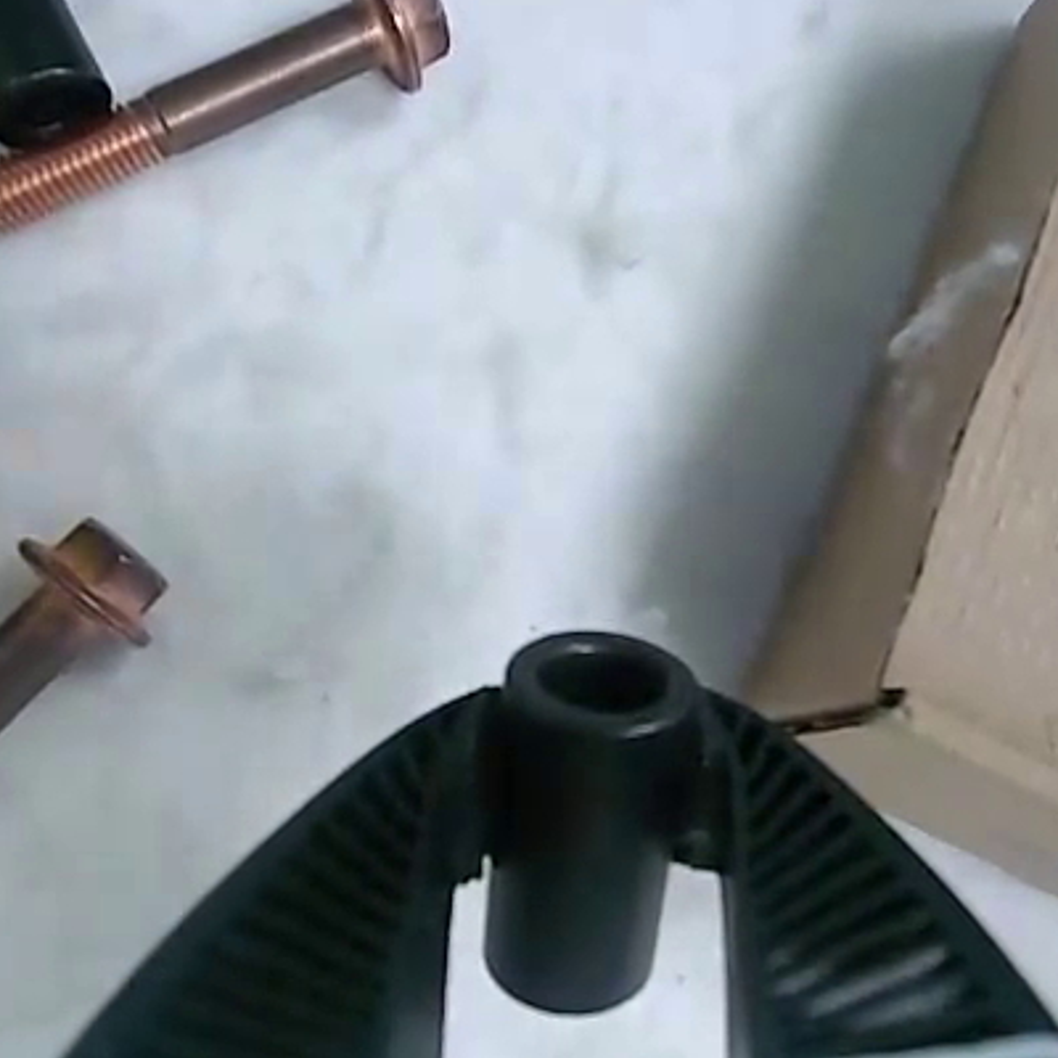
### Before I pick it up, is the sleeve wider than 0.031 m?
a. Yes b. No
b.

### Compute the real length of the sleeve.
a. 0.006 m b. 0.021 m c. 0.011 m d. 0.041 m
d.

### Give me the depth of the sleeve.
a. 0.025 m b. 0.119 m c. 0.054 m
b.

